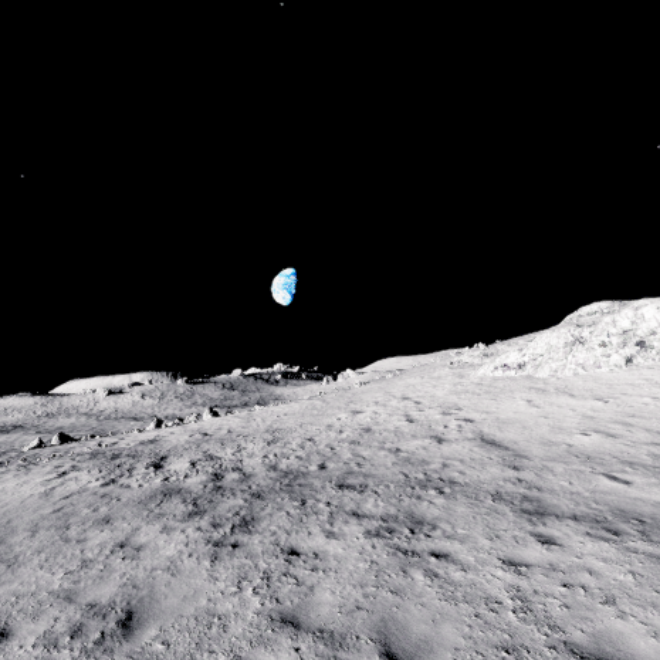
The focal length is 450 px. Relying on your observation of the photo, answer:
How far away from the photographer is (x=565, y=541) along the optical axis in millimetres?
8171

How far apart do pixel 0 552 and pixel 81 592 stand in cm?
398

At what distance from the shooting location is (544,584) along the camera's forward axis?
275 inches

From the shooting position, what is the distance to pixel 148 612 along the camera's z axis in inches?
275

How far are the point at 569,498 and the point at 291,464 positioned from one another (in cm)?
904

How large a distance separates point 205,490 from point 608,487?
1094 centimetres

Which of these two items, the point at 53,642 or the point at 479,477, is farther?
the point at 479,477

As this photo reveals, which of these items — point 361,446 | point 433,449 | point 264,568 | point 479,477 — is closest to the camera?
point 264,568

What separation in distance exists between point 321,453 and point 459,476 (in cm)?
633

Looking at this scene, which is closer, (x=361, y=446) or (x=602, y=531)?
(x=602, y=531)

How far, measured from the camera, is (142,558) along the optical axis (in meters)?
9.01

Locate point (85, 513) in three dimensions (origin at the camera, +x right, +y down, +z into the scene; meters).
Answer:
(-7.04, 5.36, 12.64)

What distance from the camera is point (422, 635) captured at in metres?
6.03

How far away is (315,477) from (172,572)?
20.1 feet

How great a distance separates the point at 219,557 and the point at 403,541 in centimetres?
370

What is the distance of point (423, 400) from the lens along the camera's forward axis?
24812 mm

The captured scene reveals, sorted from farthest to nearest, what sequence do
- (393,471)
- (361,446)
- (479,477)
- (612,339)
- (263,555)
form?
(612,339)
(361,446)
(393,471)
(479,477)
(263,555)

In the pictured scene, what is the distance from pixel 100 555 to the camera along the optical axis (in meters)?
9.37

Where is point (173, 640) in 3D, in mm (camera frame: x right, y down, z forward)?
(-2244, 4500, 6234)

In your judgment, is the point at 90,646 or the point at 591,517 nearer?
the point at 90,646

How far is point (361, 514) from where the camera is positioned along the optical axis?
10.4 meters

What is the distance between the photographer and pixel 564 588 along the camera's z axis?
22.4 feet

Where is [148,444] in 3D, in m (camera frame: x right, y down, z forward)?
(-11.44, 7.42, 27.92)
